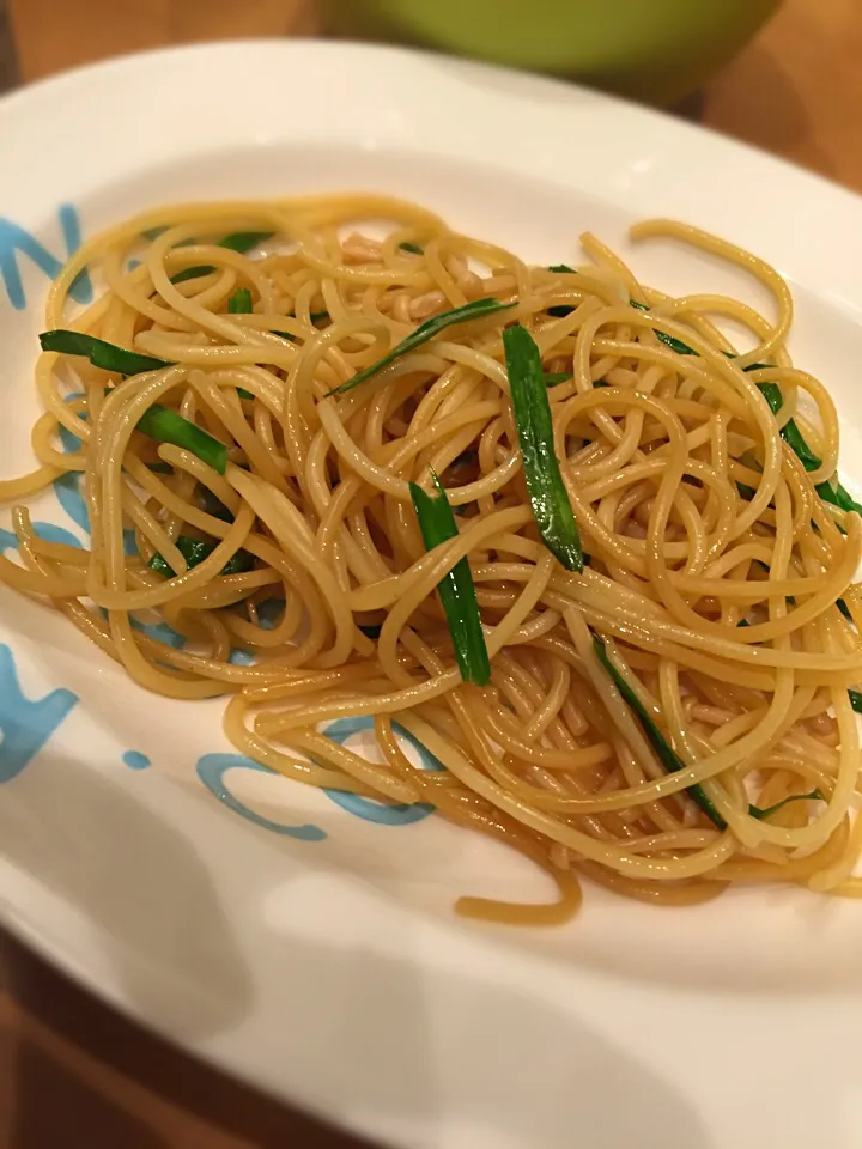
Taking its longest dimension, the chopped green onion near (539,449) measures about 43 millimeters.
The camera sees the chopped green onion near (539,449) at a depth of 226 millimeters.
